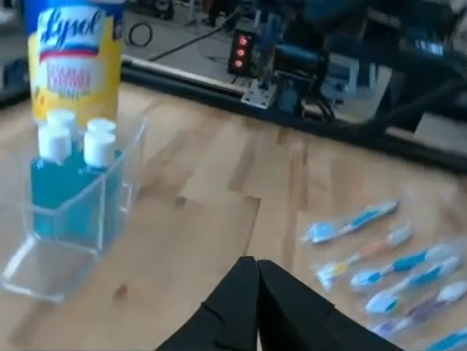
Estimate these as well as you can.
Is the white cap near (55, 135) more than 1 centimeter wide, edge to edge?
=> Yes
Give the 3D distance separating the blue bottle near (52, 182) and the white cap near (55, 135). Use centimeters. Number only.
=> 3.4
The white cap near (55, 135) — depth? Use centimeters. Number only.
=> 27.1
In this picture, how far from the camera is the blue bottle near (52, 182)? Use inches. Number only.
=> 10.9
